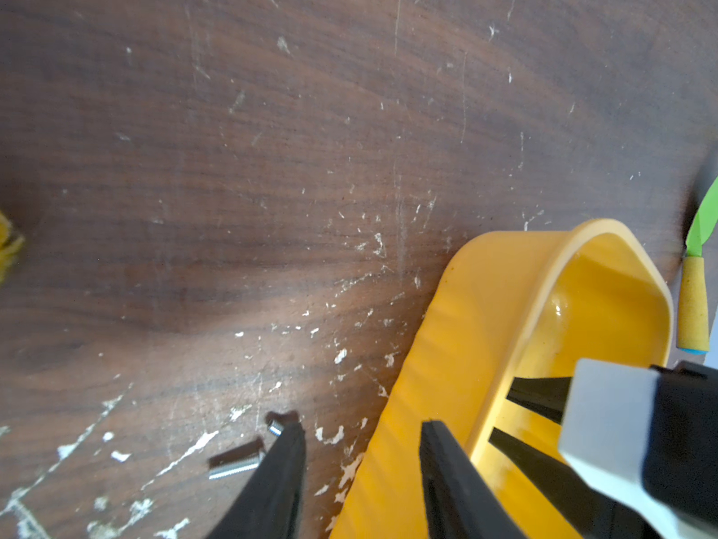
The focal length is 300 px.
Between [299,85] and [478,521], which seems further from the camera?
[299,85]

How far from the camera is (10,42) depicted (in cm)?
8.3

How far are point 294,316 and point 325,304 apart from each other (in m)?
0.02

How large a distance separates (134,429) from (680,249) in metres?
0.52

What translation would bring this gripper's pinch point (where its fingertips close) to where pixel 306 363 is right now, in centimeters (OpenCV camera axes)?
(-2.5, -0.8, 4.9)

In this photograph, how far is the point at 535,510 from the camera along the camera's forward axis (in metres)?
0.21

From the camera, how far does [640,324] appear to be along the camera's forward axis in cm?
19.0

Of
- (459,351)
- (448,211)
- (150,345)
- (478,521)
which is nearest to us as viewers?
(478,521)

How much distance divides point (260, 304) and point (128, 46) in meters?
0.09

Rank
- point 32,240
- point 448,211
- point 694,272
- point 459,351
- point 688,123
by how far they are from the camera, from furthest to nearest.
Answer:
point 694,272 → point 688,123 → point 448,211 → point 459,351 → point 32,240

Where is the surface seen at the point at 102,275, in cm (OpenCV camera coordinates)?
(-8.7, 0.2, 10.2)

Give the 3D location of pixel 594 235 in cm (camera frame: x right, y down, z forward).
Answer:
(9.6, -1.3, 12.3)

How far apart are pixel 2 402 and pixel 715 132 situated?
599 millimetres

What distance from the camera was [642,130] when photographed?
0.26 metres

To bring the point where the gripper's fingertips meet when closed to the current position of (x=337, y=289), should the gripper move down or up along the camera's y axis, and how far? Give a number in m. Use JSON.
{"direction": "up", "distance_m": 0.040}

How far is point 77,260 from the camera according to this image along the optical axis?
3.87 inches

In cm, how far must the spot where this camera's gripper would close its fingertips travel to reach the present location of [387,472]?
6.9

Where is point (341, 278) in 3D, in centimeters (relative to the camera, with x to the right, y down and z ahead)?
(-0.8, 0.4, 14.6)

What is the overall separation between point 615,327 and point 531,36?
0.596 ft

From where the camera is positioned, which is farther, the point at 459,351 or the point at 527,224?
the point at 527,224

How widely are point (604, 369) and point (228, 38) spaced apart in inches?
6.27

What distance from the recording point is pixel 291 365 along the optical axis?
14.1cm

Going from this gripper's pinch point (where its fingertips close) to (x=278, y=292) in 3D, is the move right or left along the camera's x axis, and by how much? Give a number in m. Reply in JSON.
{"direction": "left", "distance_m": 0.035}

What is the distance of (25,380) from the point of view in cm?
9.8

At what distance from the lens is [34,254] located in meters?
0.09

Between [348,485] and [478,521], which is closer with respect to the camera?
[478,521]

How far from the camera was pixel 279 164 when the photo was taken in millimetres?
123
